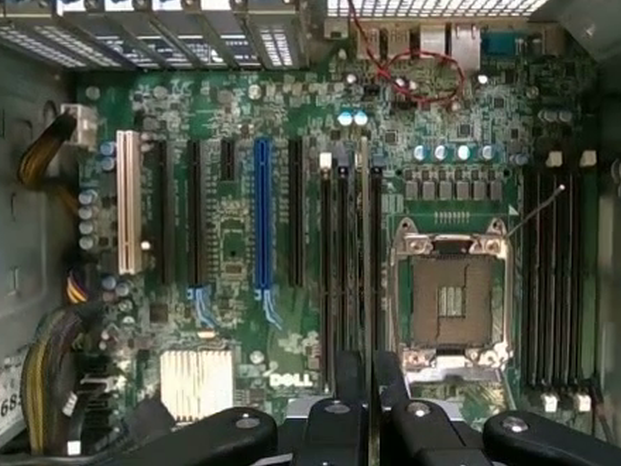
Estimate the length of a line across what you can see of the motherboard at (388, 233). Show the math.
True span ~ 31.5 cm
Edge pixels: (79, 233), (587, 233)
Span in pixels = 587 - 79 = 508 px
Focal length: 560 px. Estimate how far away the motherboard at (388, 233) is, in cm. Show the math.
Distance = focal length * true span / span in pixels = 560 * 31.5 / 508 = 34.7 cm
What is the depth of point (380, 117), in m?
0.34
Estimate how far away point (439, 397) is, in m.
0.35
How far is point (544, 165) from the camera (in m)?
0.34
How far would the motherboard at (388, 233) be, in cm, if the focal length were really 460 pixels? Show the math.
Distance = focal length * true span / span in pixels = 460 * 31.5 / 508 = 28.5 cm
